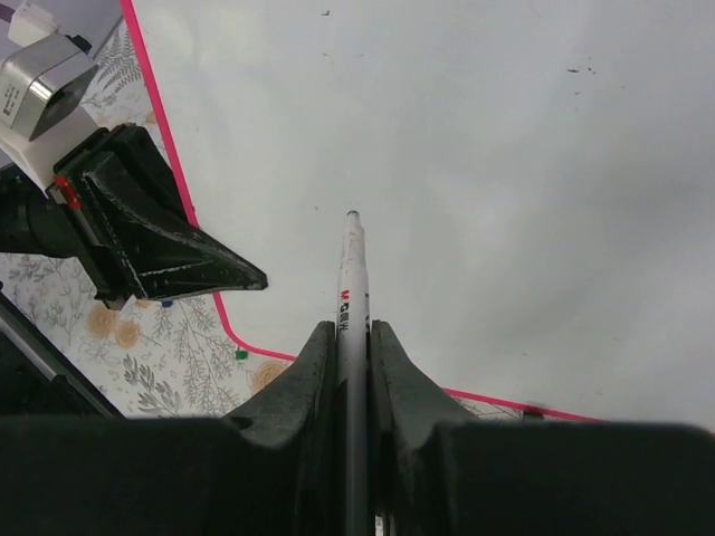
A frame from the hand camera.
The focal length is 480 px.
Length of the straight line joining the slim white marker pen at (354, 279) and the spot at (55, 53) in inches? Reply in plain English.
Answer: distance from the slim white marker pen at (354, 279) to the spot at (55, 53) is roughly 8.1 inches
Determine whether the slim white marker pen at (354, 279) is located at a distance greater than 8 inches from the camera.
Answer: no
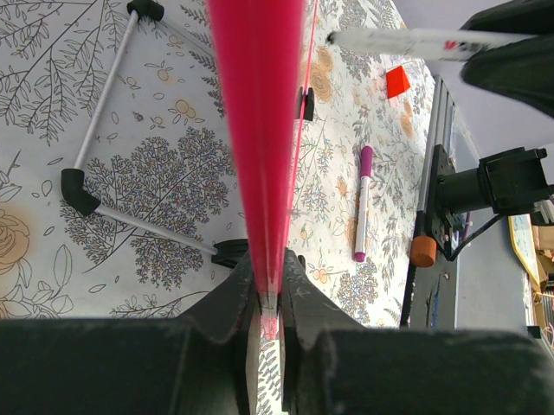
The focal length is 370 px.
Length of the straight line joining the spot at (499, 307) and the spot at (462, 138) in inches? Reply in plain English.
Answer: distance from the spot at (499, 307) to the spot at (462, 138) is roughly 13.7 inches
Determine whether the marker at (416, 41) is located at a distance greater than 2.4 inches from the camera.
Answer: yes
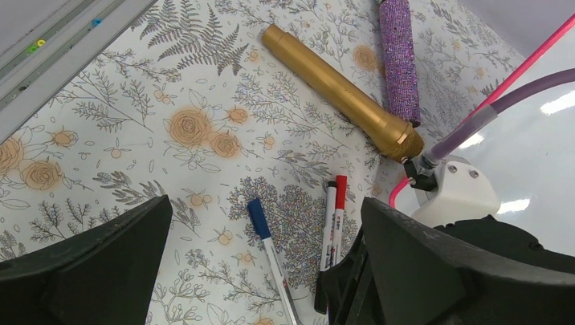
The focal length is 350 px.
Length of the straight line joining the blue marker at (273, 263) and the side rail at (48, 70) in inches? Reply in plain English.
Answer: distance from the blue marker at (273, 263) to the side rail at (48, 70) is roughly 11.8 inches
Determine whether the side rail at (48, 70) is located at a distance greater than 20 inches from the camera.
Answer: no
